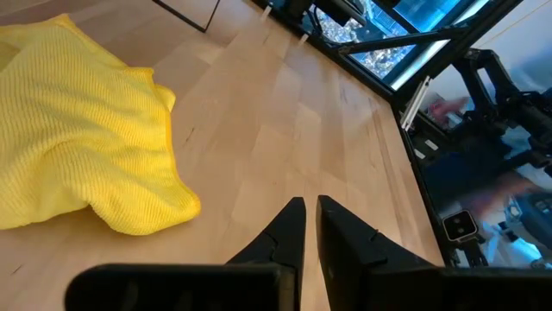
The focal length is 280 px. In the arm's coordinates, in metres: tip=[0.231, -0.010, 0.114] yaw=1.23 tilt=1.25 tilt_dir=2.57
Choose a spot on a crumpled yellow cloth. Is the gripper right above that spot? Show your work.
Crumpled yellow cloth: pixel (78, 160)
Going straight down, the gripper lands at: (182, 308)
Error right in the image: about -0.094 m
Error up in the image: about 0.055 m
Image right, in the arm's axes = (cos(yaw), sin(yaw)) = (cos(1.23), sin(1.23)) = (0.334, 0.942)
Image up, in the arm's axes = (-sin(yaw), cos(yaw)) = (-0.942, 0.334)
Move = error right * image right + error up * image up = -0.094 * (0.334, 0.942) + 0.055 * (-0.942, 0.334) = (-0.083, -0.070) m
New position = tip + move = (0.231, -0.010) + (-0.083, -0.070) = (0.148, -0.080) m
Distance to move = sqrt((-0.083)^2 + (-0.070)^2) = 0.109 m
Lined up (within 0.02 m)? 0.109 >= 0.02, so no
